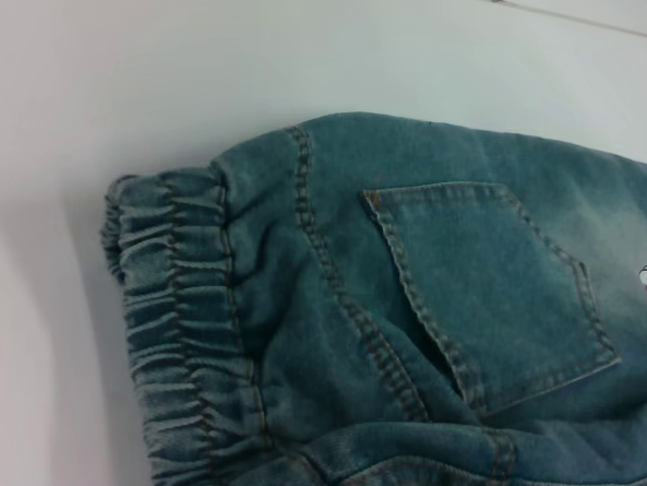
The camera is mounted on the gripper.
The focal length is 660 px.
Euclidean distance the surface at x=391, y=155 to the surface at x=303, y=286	10.4 centimeters
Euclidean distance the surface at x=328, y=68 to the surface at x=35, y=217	18.1 centimeters
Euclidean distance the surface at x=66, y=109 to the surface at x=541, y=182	27.1 centimeters
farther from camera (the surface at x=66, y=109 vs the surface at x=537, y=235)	The surface at x=537, y=235
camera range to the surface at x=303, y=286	25.5 centimeters
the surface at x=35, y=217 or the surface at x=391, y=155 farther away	The surface at x=391, y=155
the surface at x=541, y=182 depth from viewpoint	40.1 centimeters
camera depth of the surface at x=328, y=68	35.3 centimeters
